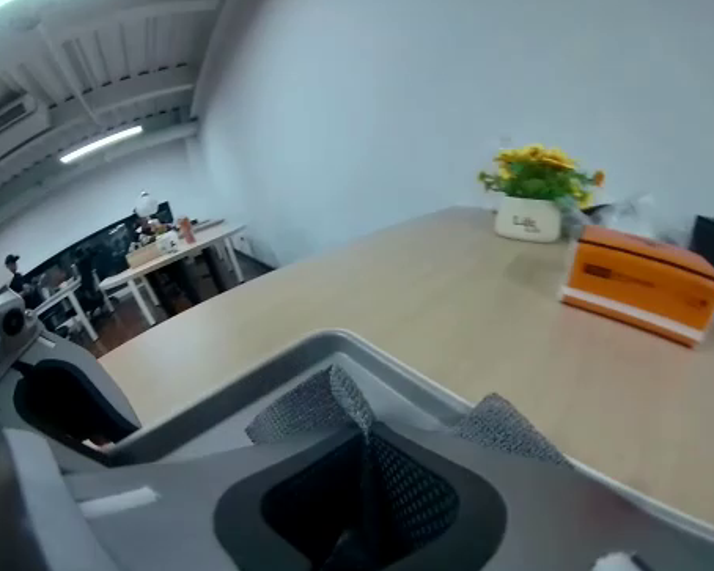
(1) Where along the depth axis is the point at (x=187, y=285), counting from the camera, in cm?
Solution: About 131.2 centimetres
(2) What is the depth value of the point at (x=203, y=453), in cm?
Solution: About 11.1 centimetres
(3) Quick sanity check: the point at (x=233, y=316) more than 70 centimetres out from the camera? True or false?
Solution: False
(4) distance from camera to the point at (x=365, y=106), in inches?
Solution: About 34.7 inches
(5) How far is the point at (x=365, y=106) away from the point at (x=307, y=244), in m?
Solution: About 1.059 metres
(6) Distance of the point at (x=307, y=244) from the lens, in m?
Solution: About 1.755 metres
